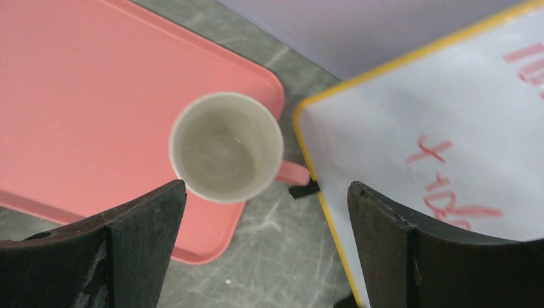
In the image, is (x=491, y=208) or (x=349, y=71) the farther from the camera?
(x=349, y=71)

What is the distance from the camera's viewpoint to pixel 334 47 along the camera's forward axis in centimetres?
31.8

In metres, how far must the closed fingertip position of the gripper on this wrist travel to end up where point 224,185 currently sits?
0.151

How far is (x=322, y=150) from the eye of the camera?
11.30 inches

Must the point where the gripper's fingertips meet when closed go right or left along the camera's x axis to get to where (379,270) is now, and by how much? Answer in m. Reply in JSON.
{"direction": "right", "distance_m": 0.044}

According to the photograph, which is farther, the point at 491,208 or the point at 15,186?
the point at 15,186

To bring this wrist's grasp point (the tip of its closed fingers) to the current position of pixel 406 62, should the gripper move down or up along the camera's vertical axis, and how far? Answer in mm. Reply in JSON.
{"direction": "up", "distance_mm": 90}

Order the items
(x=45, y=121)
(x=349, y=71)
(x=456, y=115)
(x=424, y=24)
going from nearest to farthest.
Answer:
1. (x=456, y=115)
2. (x=424, y=24)
3. (x=45, y=121)
4. (x=349, y=71)

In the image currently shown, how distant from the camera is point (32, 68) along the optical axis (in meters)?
0.261

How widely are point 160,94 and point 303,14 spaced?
0.565 ft

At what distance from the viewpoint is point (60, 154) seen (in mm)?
262

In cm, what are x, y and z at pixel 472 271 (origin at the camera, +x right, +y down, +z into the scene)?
(3.8, 2.3, 5.4)

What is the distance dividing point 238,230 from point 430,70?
23.5 cm

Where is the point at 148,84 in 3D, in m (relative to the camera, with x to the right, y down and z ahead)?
(-0.133, -0.071, 0.287)

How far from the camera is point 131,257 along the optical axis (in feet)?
0.313

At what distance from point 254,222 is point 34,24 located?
29.2cm

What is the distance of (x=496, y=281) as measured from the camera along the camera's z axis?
0.171ft

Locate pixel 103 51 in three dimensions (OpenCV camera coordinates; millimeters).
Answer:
(-175, -102, 278)

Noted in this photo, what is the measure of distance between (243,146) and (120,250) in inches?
8.49

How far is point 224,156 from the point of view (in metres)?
0.298

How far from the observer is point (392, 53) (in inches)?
11.26

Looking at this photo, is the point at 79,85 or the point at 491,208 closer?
the point at 491,208

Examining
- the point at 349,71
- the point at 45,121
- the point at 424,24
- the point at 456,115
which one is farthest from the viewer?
the point at 349,71

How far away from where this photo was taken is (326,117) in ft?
0.899

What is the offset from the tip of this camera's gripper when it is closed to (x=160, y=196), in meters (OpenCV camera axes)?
(-0.045, 0.000, -0.030)

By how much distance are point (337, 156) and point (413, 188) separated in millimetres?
75

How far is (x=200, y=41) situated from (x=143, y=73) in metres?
0.069
